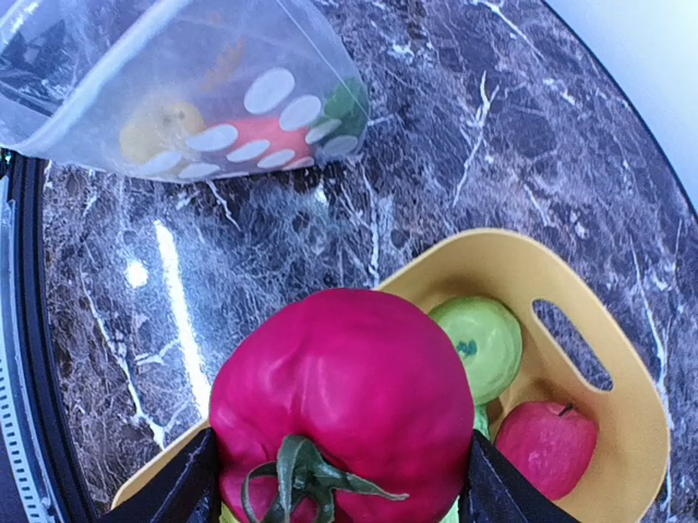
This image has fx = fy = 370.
I need to know: is the surface at <639, 368> nearer the camera than the surface at <91, 430> is?
yes
What is the direct line distance between the surface at <359, 408> and the green stalk at <288, 466>?
approx. 19 mm
Tell me how far into the scene the green stalk at <288, 466> sits, measured from the camera.
approx. 66 mm
How far away does the surface at <359, 408> sit from the point where this was shot?
approx. 69 mm
Not the pixel distance, the real one: how far is the surface at <91, 430> from the surface at <344, 477>?
approx. 344 mm
Compute the norm of the vector from the surface at <360, 198> to the surface at <320, 49>.
approx. 150 mm
Give me the depth of the surface at <320, 49>.
approx. 185 mm
